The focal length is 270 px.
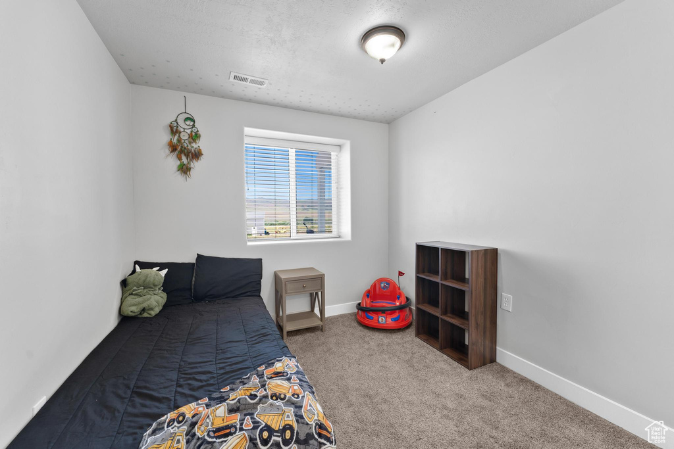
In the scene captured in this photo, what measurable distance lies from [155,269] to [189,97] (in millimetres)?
1651

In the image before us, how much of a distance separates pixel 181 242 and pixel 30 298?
155 centimetres

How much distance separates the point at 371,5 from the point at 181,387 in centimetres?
223

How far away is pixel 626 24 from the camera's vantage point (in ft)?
5.04

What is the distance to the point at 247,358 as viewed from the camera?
1525 millimetres

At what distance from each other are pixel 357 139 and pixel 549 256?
2356 millimetres

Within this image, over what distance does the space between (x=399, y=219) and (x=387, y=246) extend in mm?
436

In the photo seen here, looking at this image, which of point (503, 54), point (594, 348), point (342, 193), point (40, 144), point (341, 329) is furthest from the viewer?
point (342, 193)

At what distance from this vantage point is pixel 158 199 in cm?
256

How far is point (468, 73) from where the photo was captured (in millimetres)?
2342

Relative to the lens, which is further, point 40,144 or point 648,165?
point 648,165

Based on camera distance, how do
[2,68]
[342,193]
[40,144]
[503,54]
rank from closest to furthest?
[2,68]
[40,144]
[503,54]
[342,193]

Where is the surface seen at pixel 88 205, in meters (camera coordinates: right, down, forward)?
(-1.49, -0.11, 1.63)

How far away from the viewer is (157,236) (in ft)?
8.41

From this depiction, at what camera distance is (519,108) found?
2.09 metres

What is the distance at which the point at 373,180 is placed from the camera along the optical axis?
140 inches

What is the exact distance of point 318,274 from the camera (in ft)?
9.32

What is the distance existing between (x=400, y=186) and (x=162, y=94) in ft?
8.79

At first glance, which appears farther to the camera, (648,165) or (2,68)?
(648,165)

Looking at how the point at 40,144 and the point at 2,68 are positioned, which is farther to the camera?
the point at 40,144

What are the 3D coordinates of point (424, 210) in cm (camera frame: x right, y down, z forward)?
(98, -15, 305)

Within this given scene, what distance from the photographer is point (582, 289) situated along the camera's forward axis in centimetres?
176

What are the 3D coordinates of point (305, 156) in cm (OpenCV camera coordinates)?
(-40, -84, 340)
